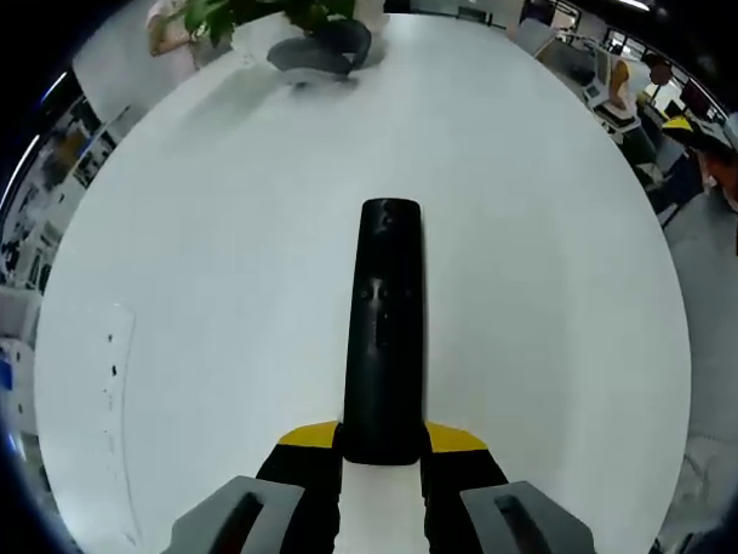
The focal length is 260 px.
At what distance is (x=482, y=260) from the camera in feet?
0.499

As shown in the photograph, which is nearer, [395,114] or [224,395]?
[224,395]

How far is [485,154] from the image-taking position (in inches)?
7.66

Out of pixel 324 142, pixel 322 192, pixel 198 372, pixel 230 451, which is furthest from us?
pixel 324 142

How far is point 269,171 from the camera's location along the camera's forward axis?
199mm

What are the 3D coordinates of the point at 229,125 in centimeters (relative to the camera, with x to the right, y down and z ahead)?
(-18.1, -19.8, 25.2)

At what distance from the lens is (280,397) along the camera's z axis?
126mm

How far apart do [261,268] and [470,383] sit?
0.147m

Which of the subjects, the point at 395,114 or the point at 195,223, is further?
the point at 395,114

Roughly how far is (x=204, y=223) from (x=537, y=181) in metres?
0.292

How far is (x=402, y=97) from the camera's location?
242mm

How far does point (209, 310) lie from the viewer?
15.0cm

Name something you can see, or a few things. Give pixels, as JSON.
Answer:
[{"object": "leafy green potted plant", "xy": [262, 3]}]

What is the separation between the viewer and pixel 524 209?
0.552 feet

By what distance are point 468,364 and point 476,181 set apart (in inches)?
5.47

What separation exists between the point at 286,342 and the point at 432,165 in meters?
0.168

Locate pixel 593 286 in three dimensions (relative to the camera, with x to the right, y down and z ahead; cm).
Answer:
(16.9, 0.4, 13.8)

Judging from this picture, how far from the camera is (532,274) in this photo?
5.74 inches
